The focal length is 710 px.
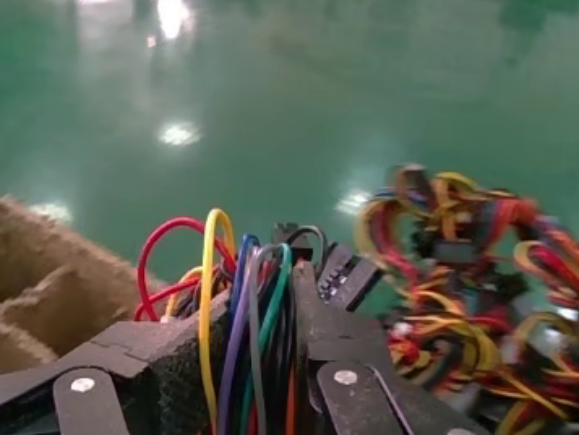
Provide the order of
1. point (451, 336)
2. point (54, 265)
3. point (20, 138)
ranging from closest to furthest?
point (451, 336) < point (54, 265) < point (20, 138)

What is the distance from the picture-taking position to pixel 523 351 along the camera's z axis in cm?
40.1

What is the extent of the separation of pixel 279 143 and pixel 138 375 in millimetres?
2626

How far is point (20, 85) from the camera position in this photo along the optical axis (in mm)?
2914

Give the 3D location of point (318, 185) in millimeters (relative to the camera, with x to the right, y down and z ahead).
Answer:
(96, -107, 2511)

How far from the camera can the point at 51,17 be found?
3.536m

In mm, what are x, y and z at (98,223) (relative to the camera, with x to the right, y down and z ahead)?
(-614, 19, 2227)

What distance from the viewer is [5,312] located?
0.528 metres

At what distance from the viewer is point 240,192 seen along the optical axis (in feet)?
7.974

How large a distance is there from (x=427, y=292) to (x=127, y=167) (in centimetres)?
217.7

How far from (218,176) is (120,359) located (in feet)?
7.839

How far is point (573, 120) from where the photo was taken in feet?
10.061

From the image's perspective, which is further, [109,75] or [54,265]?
[109,75]

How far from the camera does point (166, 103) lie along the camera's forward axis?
290.3cm

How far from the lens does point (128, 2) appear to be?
12.400ft

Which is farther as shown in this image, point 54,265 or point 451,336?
point 54,265

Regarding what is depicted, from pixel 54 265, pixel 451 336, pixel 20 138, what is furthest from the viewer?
pixel 20 138

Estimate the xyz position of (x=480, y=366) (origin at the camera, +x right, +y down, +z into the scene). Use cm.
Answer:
(10.3, 8.1, 38.7)

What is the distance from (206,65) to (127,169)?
919 millimetres

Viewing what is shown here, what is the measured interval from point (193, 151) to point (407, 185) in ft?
7.138

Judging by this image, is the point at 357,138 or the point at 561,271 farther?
the point at 357,138

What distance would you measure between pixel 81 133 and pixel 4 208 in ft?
6.968

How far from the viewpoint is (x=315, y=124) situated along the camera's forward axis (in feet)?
9.386
